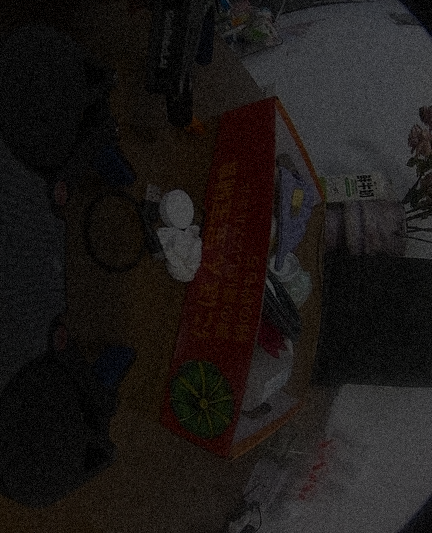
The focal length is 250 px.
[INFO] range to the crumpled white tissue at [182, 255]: 179 mm
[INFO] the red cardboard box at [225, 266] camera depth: 183 mm
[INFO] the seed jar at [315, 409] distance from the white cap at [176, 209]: 446 mm
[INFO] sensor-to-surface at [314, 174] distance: 314 mm
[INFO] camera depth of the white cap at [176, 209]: 184 mm
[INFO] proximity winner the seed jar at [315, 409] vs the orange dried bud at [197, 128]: the orange dried bud
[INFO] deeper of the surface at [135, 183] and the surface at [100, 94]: the surface at [135, 183]
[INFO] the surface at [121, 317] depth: 157 mm
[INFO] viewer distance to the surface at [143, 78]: 164 mm
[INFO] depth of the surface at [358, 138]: 606 mm
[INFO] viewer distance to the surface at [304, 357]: 322 mm
